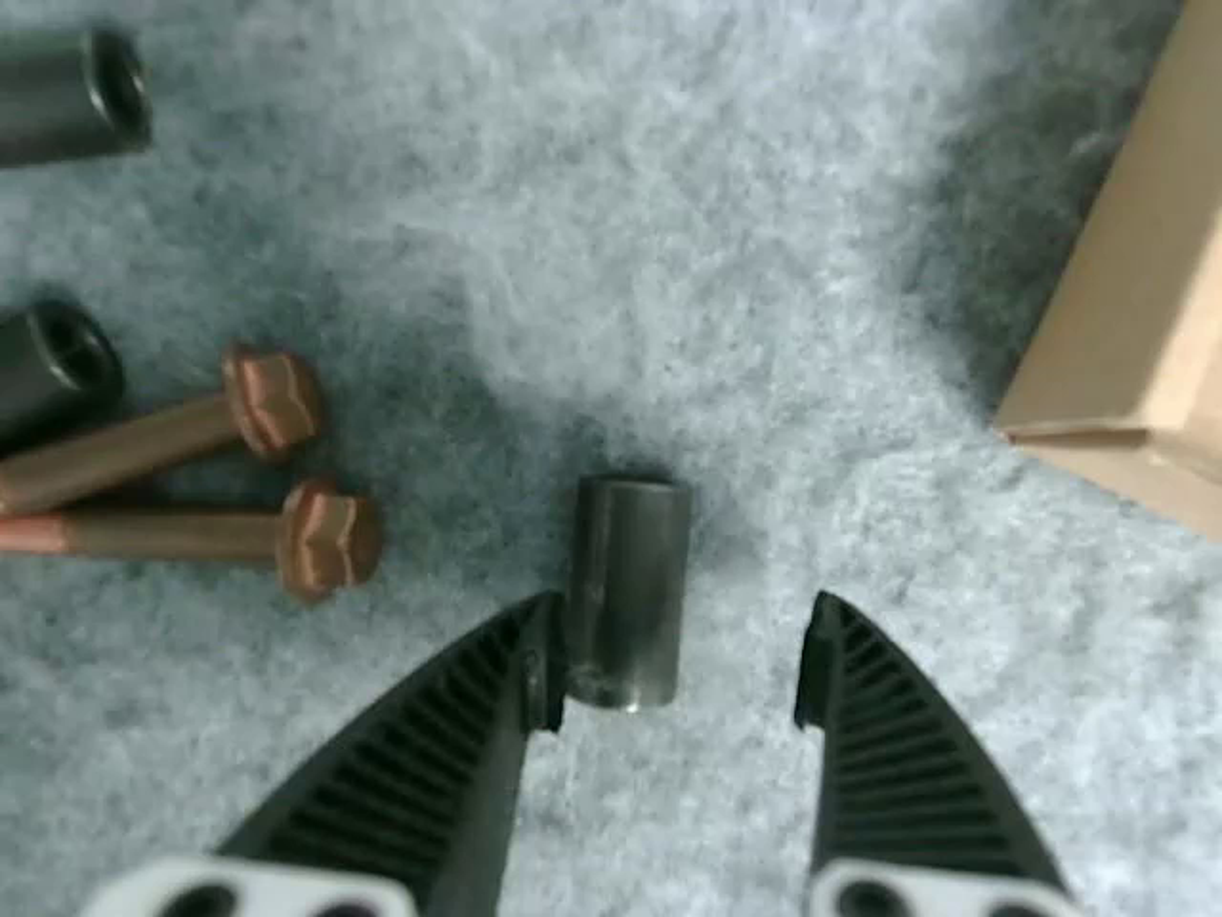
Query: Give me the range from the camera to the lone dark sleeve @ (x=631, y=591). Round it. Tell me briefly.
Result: The lone dark sleeve @ (x=631, y=591) is at a depth of 13 centimetres.
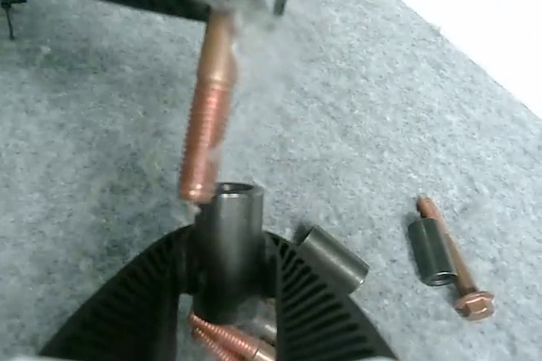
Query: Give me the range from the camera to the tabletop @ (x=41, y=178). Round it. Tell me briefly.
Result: The tabletop @ (x=41, y=178) is at a depth of 19 centimetres.
